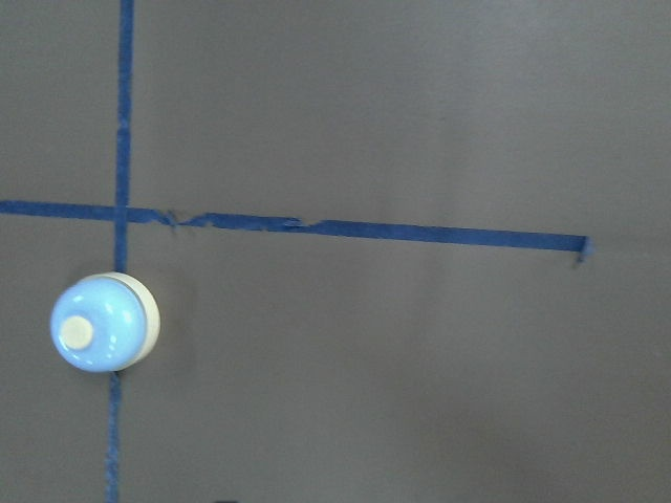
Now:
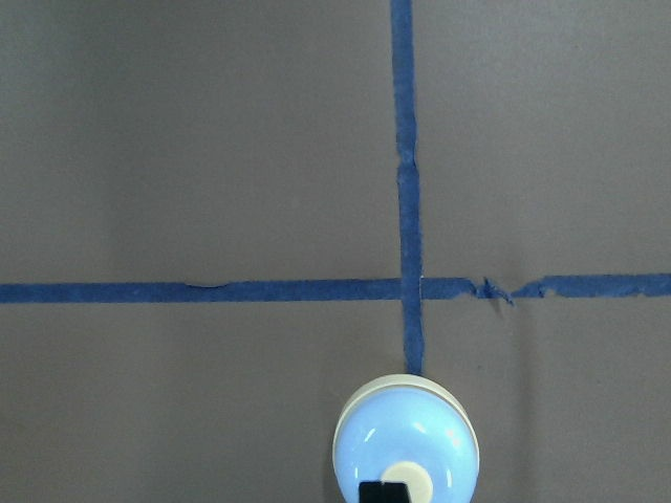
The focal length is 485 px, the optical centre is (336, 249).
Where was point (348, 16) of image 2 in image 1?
[92, 21]
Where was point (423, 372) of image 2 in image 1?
[124, 270]
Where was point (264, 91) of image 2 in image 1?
[34, 69]
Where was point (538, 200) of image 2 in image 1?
[205, 161]
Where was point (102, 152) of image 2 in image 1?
out of view
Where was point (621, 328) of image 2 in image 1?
[250, 251]
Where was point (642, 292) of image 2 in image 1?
[265, 229]
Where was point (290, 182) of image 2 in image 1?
[48, 135]
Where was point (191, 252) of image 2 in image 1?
out of view
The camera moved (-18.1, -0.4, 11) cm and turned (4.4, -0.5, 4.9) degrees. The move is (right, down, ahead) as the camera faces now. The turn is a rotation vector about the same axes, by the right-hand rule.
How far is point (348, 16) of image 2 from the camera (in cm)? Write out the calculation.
In image 1: (92, 21)
Lens distortion: small
Corrected for the turn = (92, 21) rotated by (-4.4, 0.5, -4.9) degrees = (88, 86)
Parallax in x = 88 - 348 = -260 px
Pixels from centre = 88 - 336 = -248 px
Depth = (focal length * move right - pixels from centre * move ahead) / parallax = (485 * (-18.1) - (-248) * 11) / (-260) = (-8778.5 - (-2728)) / (-260) = -6050.5 / (-260) = 23.3 cm
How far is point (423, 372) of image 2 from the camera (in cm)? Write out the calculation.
In image 1: (124, 270)
Lens distortion: small
Corrected for the turn = (124, 270) rotated by (-4.4, 0.5, -4.9) degrees = (132, 325)
Parallax in x = 132 - 423 = -291 px
Pixels from centre = 132 - 336 = -204 px
Depth = (focal length * move right - pixels from centre * move ahead) / parallax = (485 * (-18.1) - (-204) * 11) / (-291) = (-8778.5 - (-2244)) / (-291) = -6534.5 / (-291) = 22.5 cm
